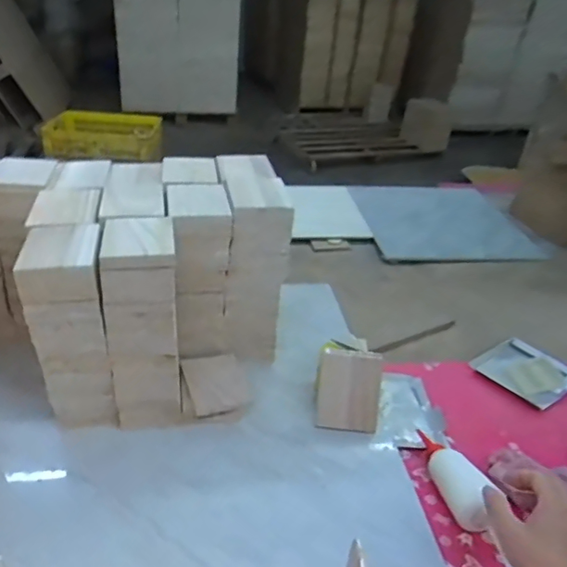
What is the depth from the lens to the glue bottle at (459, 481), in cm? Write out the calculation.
Opposite edges: (419, 430), (486, 530)
Actual size across the view ≈ 16.4 cm
Size in pixels = √((486 - 419)² + (530 - 430)²) = 120 px
Focal length ≈ 520 px
Distance from the camera = focal length · actual size / size in pixels = 520 · 16.4 / 120 = 71.1 cm
